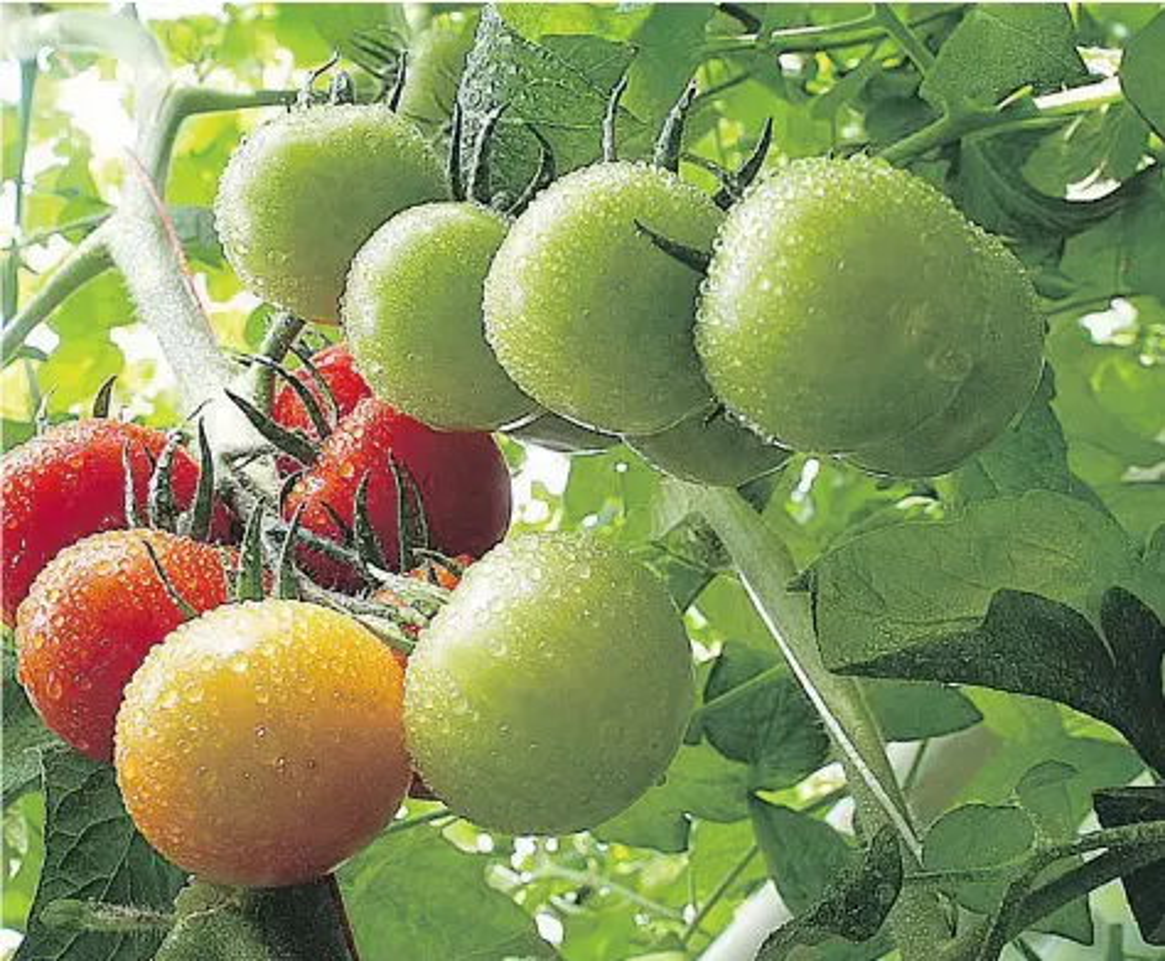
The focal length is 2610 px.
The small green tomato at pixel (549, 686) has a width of 61 millimetres.
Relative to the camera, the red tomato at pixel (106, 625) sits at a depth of 579 millimetres.
